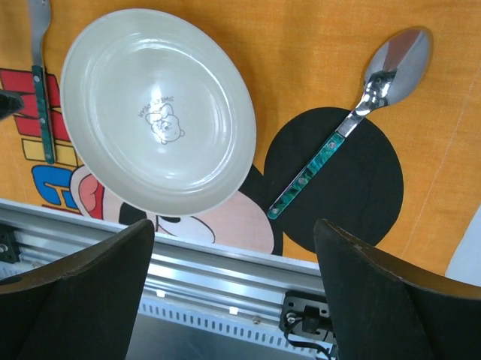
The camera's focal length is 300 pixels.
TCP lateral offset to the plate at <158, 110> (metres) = 0.078 left
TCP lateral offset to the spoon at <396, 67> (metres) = 0.128 right
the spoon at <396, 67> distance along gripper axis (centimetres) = 13.8
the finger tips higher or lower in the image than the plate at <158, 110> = lower
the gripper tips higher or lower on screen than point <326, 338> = higher
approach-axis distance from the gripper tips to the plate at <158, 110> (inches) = 6.4
